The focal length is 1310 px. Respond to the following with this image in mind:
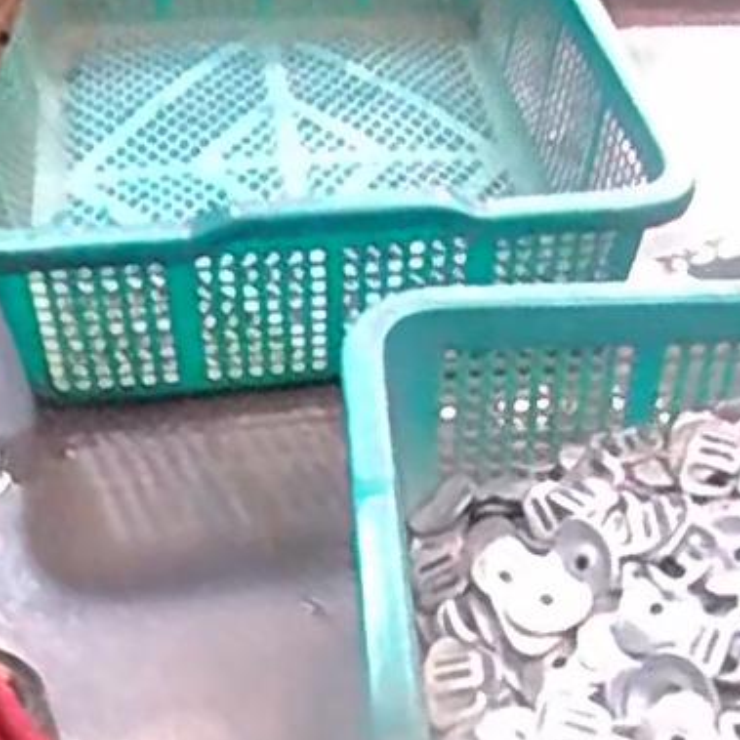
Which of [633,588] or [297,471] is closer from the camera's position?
[633,588]

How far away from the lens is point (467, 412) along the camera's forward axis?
61.0 cm

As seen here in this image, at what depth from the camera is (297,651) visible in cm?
58.8

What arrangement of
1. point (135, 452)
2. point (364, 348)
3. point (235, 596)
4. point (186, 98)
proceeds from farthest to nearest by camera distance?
point (186, 98)
point (135, 452)
point (235, 596)
point (364, 348)

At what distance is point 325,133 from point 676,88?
34.7 cm

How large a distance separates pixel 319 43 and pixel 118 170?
207mm

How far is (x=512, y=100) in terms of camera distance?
92.8 cm

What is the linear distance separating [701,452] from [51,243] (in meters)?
0.310

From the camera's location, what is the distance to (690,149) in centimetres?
110.8

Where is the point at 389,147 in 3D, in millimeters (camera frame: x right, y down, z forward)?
(14, -147, 880)

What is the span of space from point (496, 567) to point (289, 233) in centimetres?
18.9

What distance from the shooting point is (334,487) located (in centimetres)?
66.4

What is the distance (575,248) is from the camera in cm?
65.0

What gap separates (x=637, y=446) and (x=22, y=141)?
45.1cm

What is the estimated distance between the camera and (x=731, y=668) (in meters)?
0.501

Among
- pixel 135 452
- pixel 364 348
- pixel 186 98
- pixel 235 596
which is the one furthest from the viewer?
pixel 186 98

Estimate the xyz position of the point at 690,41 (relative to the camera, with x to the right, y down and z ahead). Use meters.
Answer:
(0.254, -0.260, 1.039)

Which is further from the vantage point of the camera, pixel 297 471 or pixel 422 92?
pixel 422 92

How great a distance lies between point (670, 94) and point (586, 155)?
27.2cm

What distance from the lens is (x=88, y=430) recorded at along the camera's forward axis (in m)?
0.690

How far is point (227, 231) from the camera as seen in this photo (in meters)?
0.626

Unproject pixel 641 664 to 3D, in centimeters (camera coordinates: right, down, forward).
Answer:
(10.9, 11.9, 51.6)

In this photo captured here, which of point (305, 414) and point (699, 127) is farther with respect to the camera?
point (699, 127)
